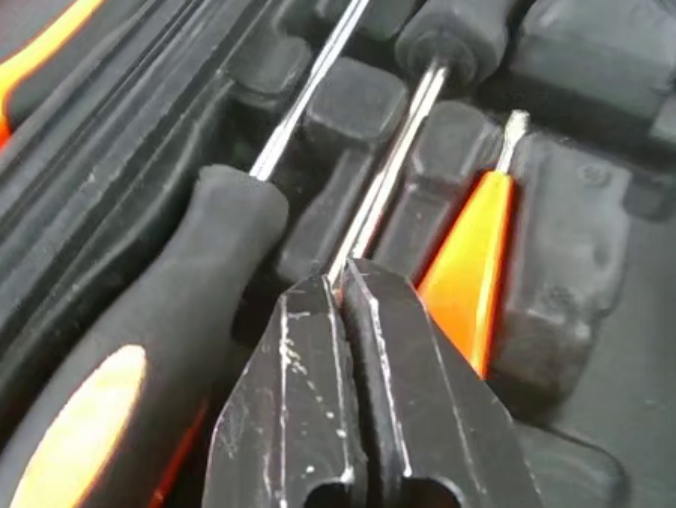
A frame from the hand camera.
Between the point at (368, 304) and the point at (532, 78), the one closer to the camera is the point at (368, 304).
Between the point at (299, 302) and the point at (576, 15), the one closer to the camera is the point at (299, 302).
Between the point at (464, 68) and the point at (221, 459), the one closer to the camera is the point at (221, 459).
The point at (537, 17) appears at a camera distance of 141 millimeters.
